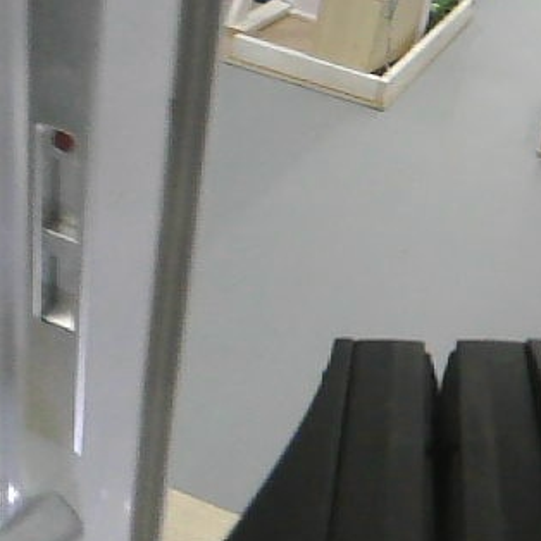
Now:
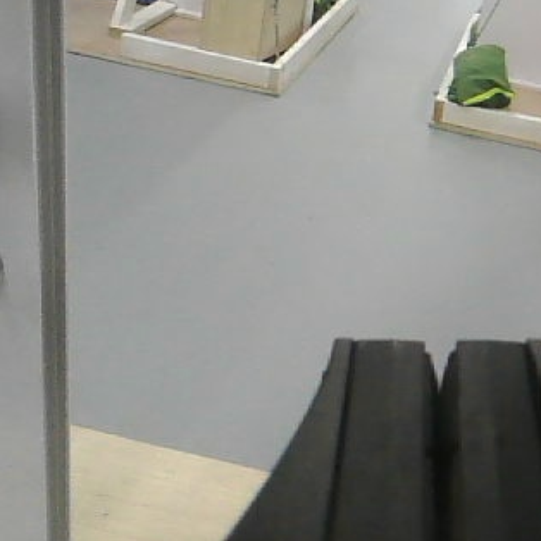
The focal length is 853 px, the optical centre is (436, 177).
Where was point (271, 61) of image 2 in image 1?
[379, 73]
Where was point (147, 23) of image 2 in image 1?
[261, 23]
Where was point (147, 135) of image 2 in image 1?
[250, 145]
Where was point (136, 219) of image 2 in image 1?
[231, 239]
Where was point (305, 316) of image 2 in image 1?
hidden
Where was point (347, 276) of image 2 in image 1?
[440, 323]
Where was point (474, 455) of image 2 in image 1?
on the gripper
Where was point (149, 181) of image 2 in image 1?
[247, 197]
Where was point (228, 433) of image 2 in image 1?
hidden
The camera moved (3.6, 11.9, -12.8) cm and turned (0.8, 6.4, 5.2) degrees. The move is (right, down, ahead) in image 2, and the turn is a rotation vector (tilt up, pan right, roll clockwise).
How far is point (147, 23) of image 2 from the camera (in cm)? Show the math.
Same point in image 1: (261, 23)
Lens distortion: small
With the camera's turn undone = (261, 23) rotated by (-0.8, -6.4, -5.2) degrees = (146, 52)
Shift in y = 52 - 23 = 29 px
Pixels from centre = 52 - 177 = -125 px
Depth = (focal length × move down - pixels from centre × move ahead) / shift = (853 × 11.9 - (-125) × (-12.8)) / 29 = (10150.7 - 1600) / 29 = 8550.7 / 29 = 294.9 cm
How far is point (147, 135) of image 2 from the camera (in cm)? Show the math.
Same point in image 1: (250, 145)
Lens distortion: small
With the camera's turn undone = (250, 145) rotated by (-0.8, -6.4, -5.2) degrees = (146, 178)
Shift in y = 178 - 135 = 43 px
Pixels from centre = 178 - 177 = 1 px
Depth = (focal length × move down - pixels from centre × move ahead) / shift = (853 × 11.9 - 1 × (-12.8)) / 43 = (10150.7 - (-12.8)) / 43 = 10163.5 / 43 = 236.4 cm
